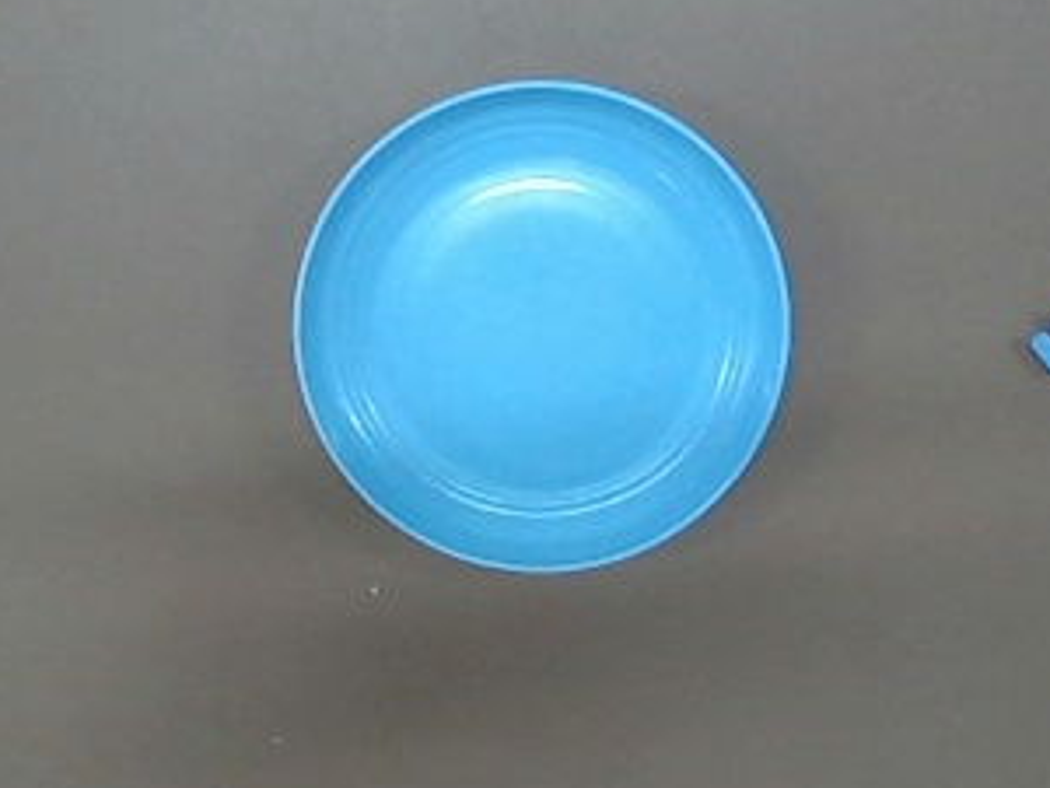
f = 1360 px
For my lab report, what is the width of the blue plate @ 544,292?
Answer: 19.6 cm.
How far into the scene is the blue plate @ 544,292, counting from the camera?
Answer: 55.5 cm.
